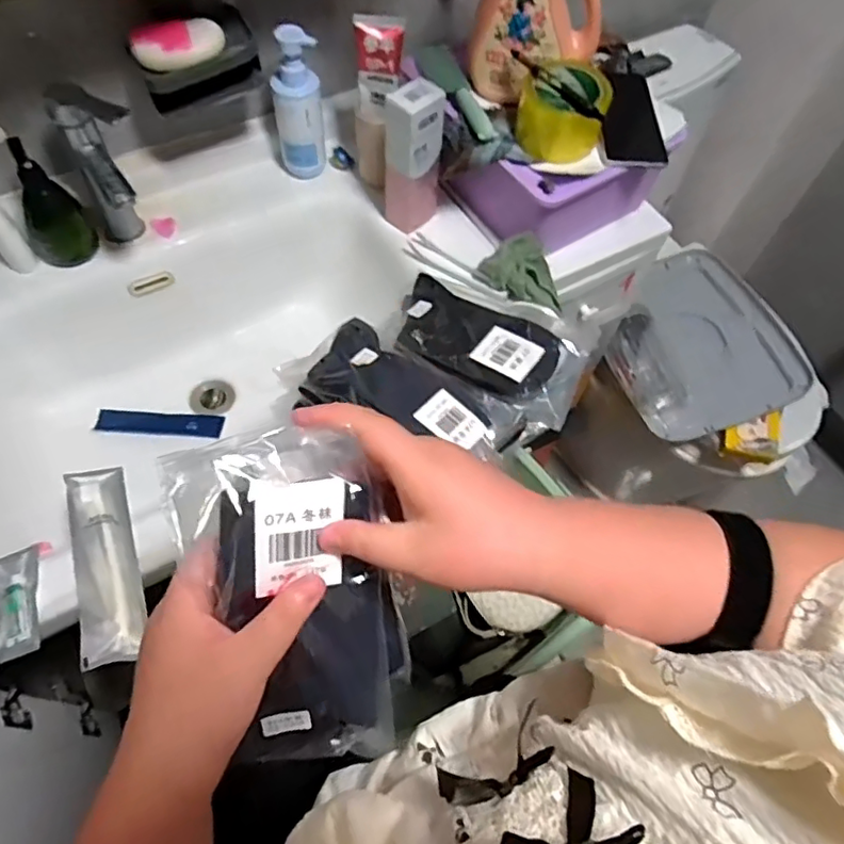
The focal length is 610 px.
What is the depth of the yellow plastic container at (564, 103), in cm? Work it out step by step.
Opposite edges: (560, 60), (560, 165)
Actual span: about 12.0 cm
Apparent span = 165 - 60 = 105 px
Distance = focal length * actual span / apparent span = 610 * 12.0 / 105 = 69.7 cm
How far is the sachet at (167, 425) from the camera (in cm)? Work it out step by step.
Opposite edges: (96, 419), (223, 427)
Actual span: about 16.7 cm
Apparent span = sqrt((223 - 96)^2 + (427 - 419)^2) = 127 px
Distance = focal length * actual span / apparent span = 610 * 16.7 / 127 = 80.2 cm
